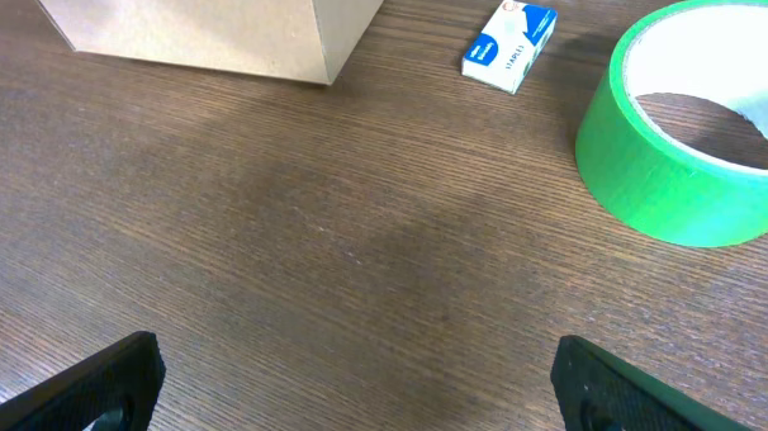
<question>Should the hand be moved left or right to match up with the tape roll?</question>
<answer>Right.</answer>
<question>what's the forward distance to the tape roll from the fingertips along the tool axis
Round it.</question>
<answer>7 centimetres.</answer>
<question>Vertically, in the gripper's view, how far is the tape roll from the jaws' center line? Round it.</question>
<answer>1 centimetre up.</answer>
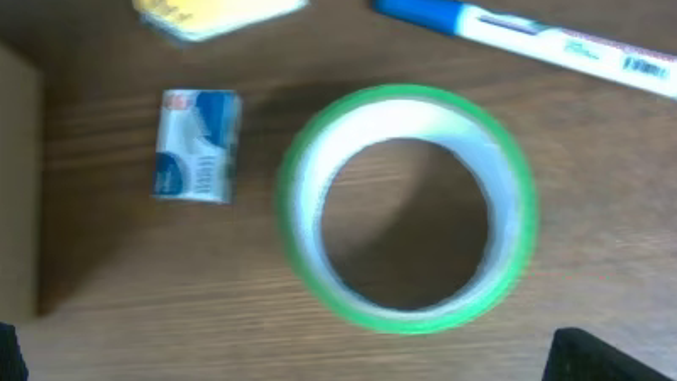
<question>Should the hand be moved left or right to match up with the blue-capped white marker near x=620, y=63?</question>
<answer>Right.</answer>
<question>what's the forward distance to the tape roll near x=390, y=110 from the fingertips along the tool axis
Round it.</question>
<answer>13 centimetres.</answer>
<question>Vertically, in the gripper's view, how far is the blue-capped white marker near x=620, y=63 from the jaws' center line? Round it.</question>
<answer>1 centimetre up.</answer>
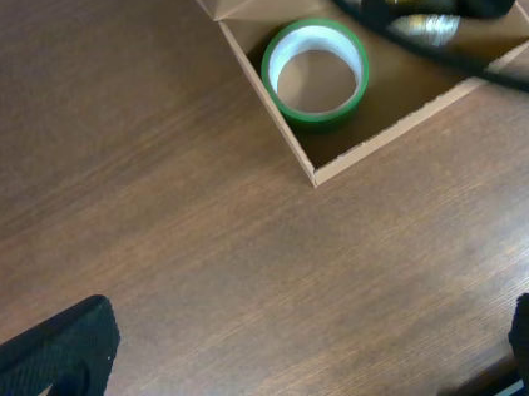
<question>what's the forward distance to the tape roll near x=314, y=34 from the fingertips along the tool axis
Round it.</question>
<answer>31 centimetres.</answer>
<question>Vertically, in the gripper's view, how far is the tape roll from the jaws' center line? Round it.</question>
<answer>2 centimetres up.</answer>
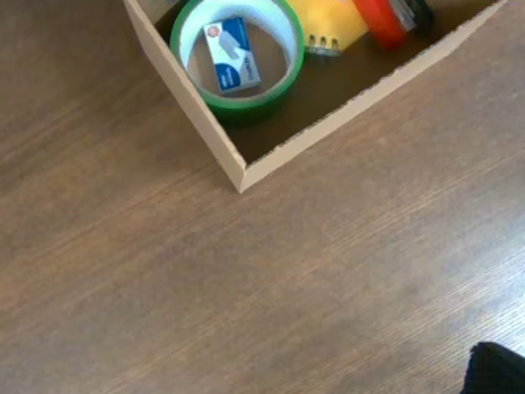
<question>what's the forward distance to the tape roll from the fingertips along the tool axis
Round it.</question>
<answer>31 centimetres.</answer>
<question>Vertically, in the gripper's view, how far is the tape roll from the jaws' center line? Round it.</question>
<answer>3 centimetres up.</answer>
